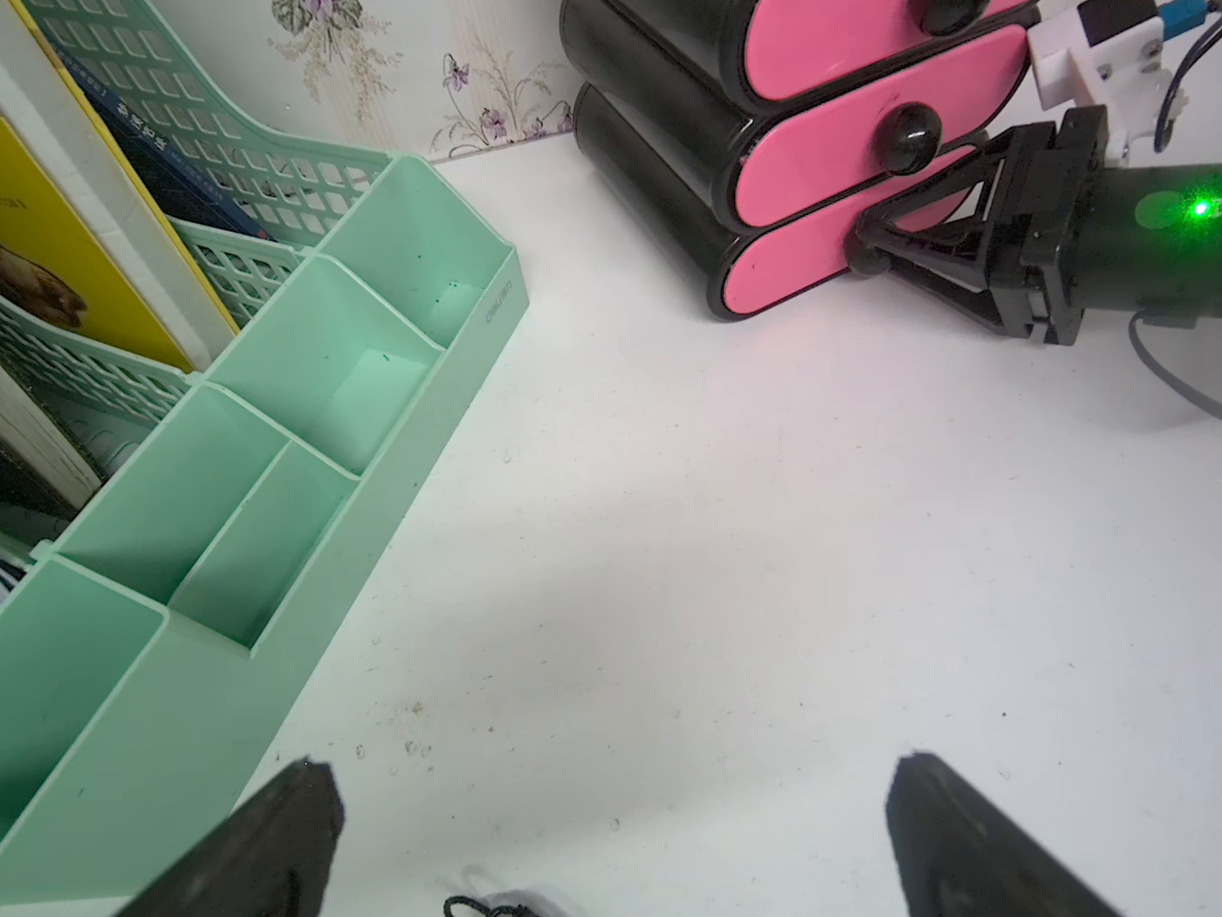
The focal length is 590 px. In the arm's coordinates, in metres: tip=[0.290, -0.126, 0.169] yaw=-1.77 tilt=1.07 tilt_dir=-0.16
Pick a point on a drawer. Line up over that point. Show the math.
Drawer: at (785, 16)
Going straight down, the gripper lands at: (643, 842)
Offset right in the image ≈ 0.067 m
Offset up in the image ≈ 0.246 m
Image right, in the arm's axes = (cos(yaw), sin(yaw)) = (cos(-1.77), sin(-1.77)) = (-0.198, -0.980)
Image up, in the arm's axes = (-sin(yaw), cos(yaw)) = (0.980, -0.198)
Move = offset right × image right + offset up × image up = 0.067 × (-0.198, -0.980) + 0.246 × (0.980, -0.198) = (0.228, -0.114) m
Goal = tip + move = (0.290, -0.126) + (0.228, -0.114) = (0.518, -0.240) m
Distance to move = √(0.228² + (-0.114)²) = 0.255 m
Lined up to begin with (within 0.02 m)? 0.255 ≥ 0.02, so no
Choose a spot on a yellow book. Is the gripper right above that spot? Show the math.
Yellow book: at (10, 227)
Going straight down, the gripper lands at: (643, 842)
Offset right in the image ≈ -0.295 m
Offset up in the image ≈ 0.231 m
Image right, in the arm's axes = (cos(yaw), sin(yaw)) = (cos(-1.77), sin(-1.77)) = (-0.198, -0.980)
Image up, in the arm's axes = (-sin(yaw), cos(yaw)) = (0.980, -0.198)
Move = offset right × image right + offset up × image up = -0.295 × (-0.198, -0.980) + 0.231 × (0.980, -0.198) = (0.285, 0.243) m
Goal = tip + move = (0.290, -0.126) + (0.285, 0.243) = (0.575, 0.117) m
Distance to move = √(0.285² + 0.243²) = 0.375 m
Lined up (within 0.02 m)? 0.375 ≥ 0.02, so no
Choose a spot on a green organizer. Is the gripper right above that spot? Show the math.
Green organizer: at (75, 751)
Going straight down, the gripper lands at: (643, 842)
Offset right in the image ≈ -0.166 m
Offset up in the image ≈ 0.018 m
Image right, in the arm's axes = (cos(yaw), sin(yaw)) = (cos(-1.77), sin(-1.77)) = (-0.198, -0.980)
Image up, in the arm's axes = (-sin(yaw), cos(yaw)) = (0.980, -0.198)
Move = offset right × image right + offset up × image up = -0.166 × (-0.198, -0.980) + 0.018 × (0.980, -0.198) = (0.051, 0.159) m
Goal = tip + move = (0.290, -0.126) + (0.051, 0.159) = (0.341, 0.033) m
Distance to move = √(0.051² + 0.159²) = 0.167 m
Lined up (within 0.02 m)? 0.167 ≥ 0.02, so no
